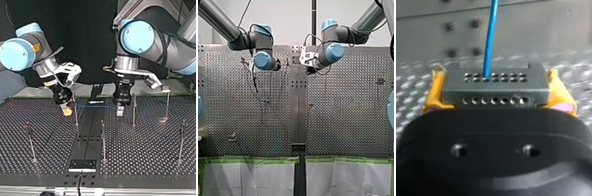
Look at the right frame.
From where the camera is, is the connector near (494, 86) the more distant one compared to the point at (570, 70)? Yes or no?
no
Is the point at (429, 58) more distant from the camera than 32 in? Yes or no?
no
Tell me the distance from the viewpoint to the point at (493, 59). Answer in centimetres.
32.7 cm from the camera.
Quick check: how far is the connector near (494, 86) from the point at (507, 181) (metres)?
About 0.056 m.
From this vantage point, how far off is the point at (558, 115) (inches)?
3.4 in or so.
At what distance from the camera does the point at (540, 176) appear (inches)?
Around 2.6 in.
